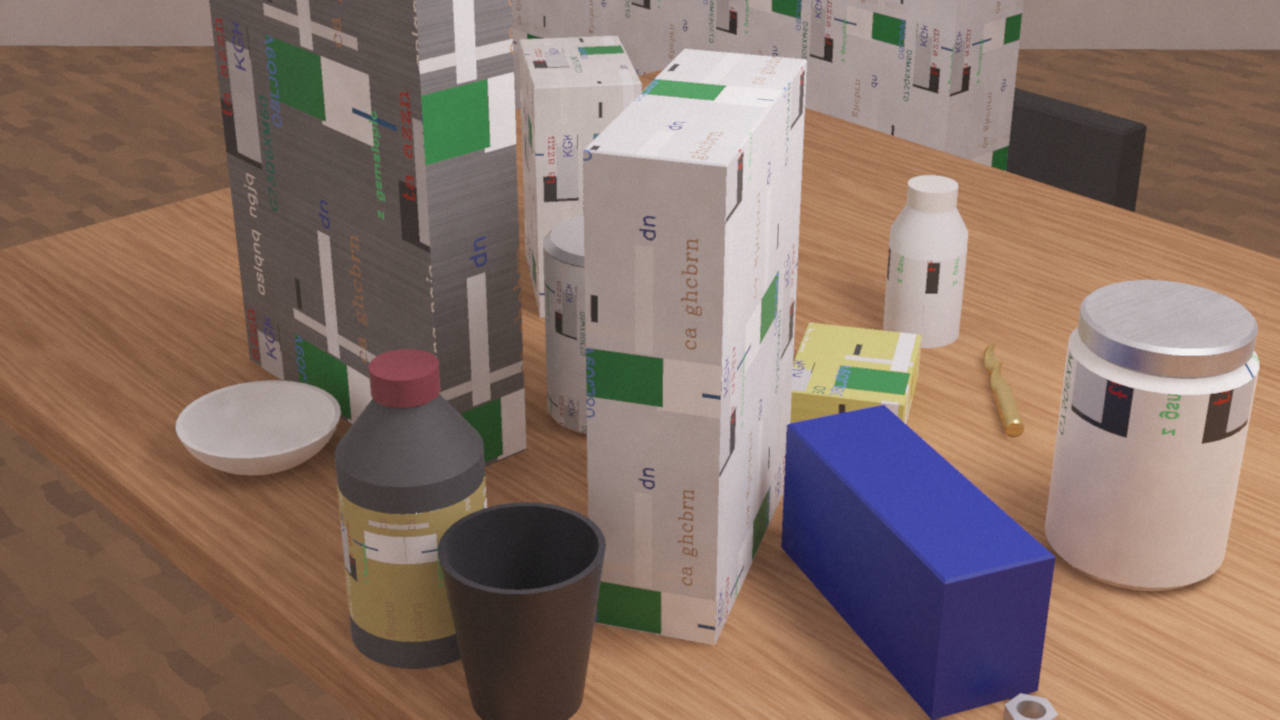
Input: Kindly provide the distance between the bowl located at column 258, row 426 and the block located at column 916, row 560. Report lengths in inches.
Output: About 16.1 in apart.
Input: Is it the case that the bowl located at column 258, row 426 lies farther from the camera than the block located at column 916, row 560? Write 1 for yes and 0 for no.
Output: 1
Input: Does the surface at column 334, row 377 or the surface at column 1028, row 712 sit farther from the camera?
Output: The surface at column 334, row 377 lies farther out.
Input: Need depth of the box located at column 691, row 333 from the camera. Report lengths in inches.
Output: 28.1 in.
